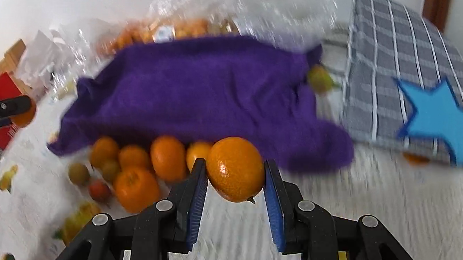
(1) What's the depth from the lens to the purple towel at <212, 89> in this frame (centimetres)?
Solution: 28.6 cm
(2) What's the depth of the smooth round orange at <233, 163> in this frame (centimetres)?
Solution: 10.5 cm
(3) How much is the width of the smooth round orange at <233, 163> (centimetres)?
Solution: 2.9 cm
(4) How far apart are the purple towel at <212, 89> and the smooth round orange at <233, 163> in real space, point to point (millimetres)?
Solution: 192 mm
